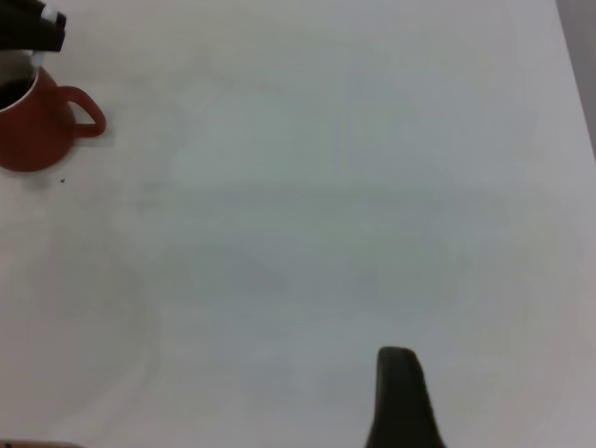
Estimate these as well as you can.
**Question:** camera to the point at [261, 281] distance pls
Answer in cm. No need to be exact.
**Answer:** 51 centimetres

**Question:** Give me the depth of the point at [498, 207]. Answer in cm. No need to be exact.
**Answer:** 55 centimetres

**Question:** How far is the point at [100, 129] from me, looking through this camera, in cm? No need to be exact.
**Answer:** 58 centimetres

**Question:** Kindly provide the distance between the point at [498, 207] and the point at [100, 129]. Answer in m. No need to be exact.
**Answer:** 0.40 metres

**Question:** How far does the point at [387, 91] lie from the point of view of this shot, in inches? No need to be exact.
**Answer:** 25 inches

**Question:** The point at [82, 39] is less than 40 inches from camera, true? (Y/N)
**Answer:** Y

